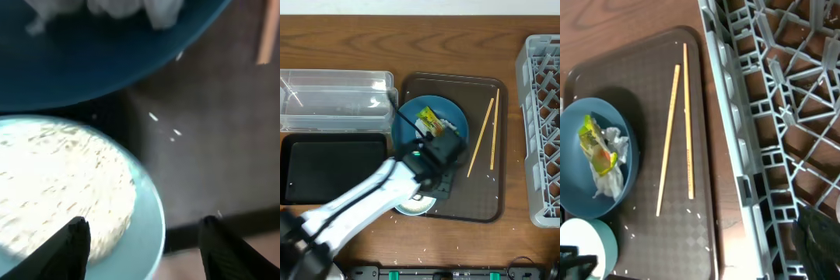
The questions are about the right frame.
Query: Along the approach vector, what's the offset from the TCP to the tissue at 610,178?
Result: about 271 millimetres
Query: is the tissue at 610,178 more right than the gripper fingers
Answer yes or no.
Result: no
